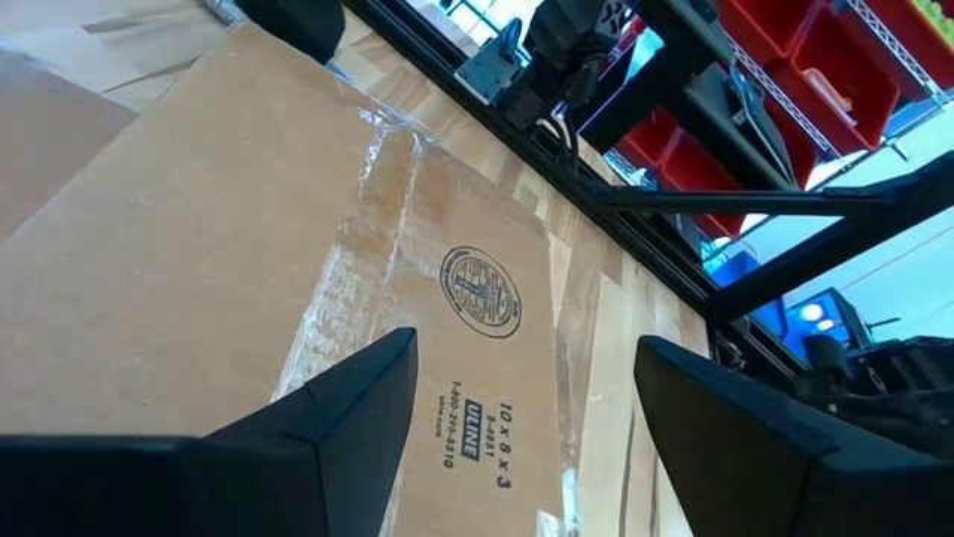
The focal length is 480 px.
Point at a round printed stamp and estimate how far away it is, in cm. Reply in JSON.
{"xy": [483, 287], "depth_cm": 25.7}
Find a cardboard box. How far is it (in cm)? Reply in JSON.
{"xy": [269, 224], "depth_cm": 19.1}
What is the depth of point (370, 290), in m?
0.207
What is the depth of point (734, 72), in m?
1.133
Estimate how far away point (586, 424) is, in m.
0.385
